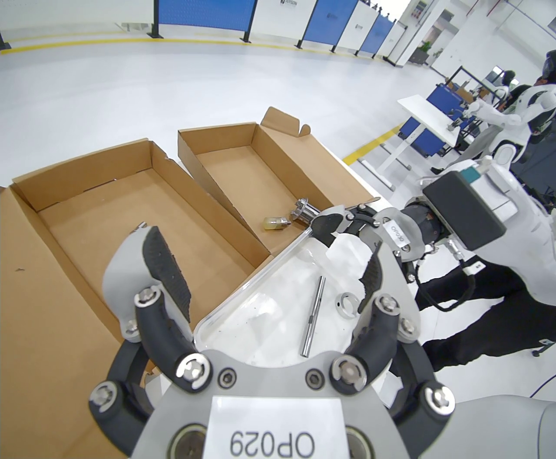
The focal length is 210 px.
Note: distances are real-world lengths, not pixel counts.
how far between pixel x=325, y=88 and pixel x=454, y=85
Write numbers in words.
One hundred sixty-eight centimetres
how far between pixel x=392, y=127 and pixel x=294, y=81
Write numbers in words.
One hundred sixty-five centimetres
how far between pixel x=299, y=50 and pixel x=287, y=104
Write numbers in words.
Two hundred twenty-six centimetres
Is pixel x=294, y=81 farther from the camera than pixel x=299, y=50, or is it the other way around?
Pixel x=299, y=50
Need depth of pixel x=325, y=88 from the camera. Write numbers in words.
Two hundred ninety-eight centimetres
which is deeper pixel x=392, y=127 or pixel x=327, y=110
Pixel x=392, y=127
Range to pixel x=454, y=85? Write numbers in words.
Two hundred fifty centimetres
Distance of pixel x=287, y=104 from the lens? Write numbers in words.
Two hundred twenty-eight centimetres
